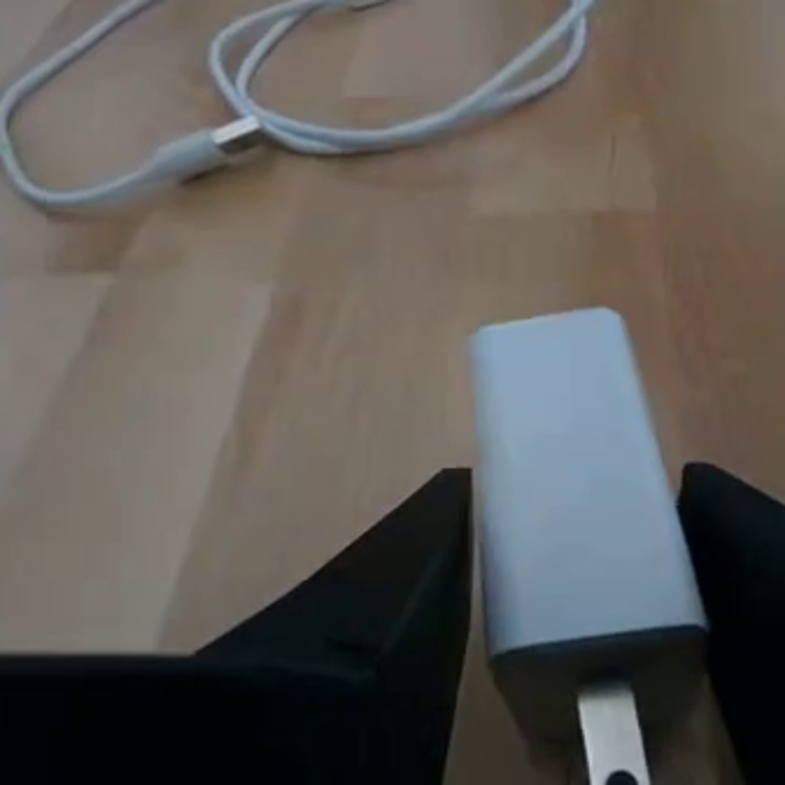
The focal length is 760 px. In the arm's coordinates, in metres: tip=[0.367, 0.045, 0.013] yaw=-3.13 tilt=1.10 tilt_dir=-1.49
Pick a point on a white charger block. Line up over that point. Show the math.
White charger block: pixel (562, 494)
Going straight down, the gripper lands at: (576, 498)
Error right in the picture ≈ -0.001 m
Error up in the picture ≈ -0.011 m
Picture right, in the arm's axes = (cos(yaw), sin(yaw)) = (cos(-3.13), sin(-3.13)) = (-1.000, -0.012)
Picture up, in the arm's axes = (-sin(yaw), cos(yaw)) = (0.012, -1.000)
Move = error right × picture right + error up × picture up = -0.001 × (-1.000, -0.012) + (-0.011) × (0.012, -1.000) = (0.001, 0.011) m
New position = tip + move = (0.367, 0.045) + (0.001, 0.011) = (0.368, 0.056) m
Distance to move = √(0.001² + 0.011²) = 0.011 m
Lined up to begin with (within 0.02 m)? 0.011 < 0.02, so yes
